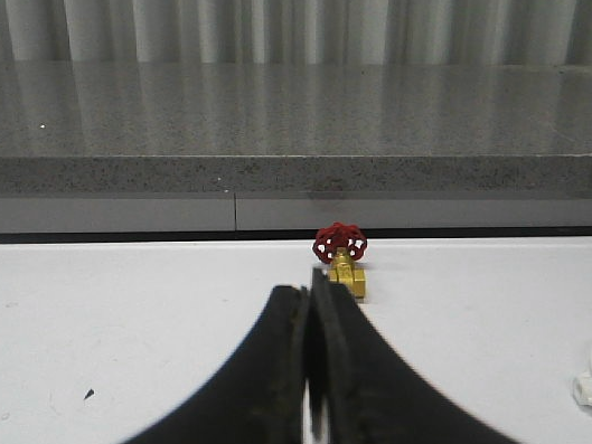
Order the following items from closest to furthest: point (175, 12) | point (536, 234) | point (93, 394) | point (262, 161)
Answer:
1. point (93, 394)
2. point (262, 161)
3. point (536, 234)
4. point (175, 12)

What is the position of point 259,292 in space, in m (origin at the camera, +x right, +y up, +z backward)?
(-0.033, -0.064, -0.501)

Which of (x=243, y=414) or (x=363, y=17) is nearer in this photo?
(x=243, y=414)

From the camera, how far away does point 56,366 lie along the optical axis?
412 mm

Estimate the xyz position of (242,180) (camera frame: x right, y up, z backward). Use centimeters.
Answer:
(-5.5, 4.2, -56.0)

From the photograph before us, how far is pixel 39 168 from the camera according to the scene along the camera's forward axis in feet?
1.814

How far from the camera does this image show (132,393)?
0.387m

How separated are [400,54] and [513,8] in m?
0.226

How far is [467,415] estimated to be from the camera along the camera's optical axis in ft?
0.236

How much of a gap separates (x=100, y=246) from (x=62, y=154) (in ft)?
0.336

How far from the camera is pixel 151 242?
599 millimetres

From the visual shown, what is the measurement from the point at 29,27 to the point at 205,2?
354 millimetres

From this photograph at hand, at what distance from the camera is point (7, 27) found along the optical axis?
106.6 cm

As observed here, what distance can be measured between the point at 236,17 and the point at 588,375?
2.846 ft

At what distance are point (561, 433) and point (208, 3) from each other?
2.896ft

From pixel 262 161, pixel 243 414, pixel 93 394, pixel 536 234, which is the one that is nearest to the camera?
pixel 243 414

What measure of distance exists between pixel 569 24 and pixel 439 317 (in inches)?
32.75

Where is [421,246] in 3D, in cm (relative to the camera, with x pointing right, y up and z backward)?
(13.2, -2.6, -57.8)

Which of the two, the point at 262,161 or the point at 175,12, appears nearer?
the point at 262,161

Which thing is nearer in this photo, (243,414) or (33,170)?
(243,414)

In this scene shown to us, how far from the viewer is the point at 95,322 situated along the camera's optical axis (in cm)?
46.1

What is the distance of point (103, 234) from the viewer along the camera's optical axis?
0.600 meters

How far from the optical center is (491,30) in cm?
104.0
